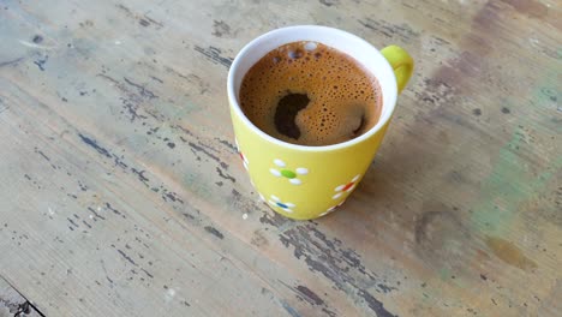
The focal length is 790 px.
Determine the physical width of the yellow mug at (x=314, y=165).
Approximately 7.9 cm.
the coffee foam at (x=323, y=90), width
Approximately 7.2 cm.
What is the depth value of the coffee foam at (x=323, y=90)?
Approximately 41.2 cm.
